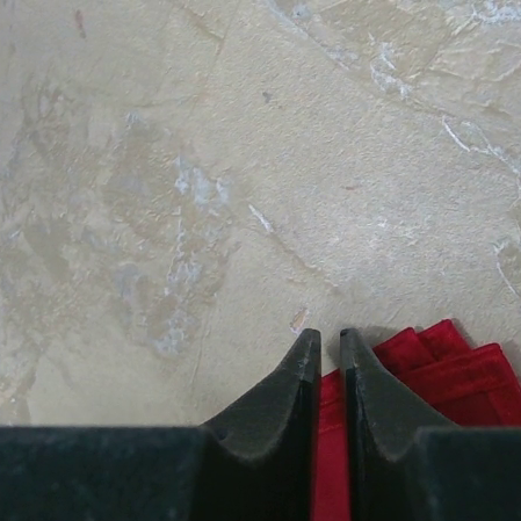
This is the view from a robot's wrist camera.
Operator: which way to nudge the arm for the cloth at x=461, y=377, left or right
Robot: Right.
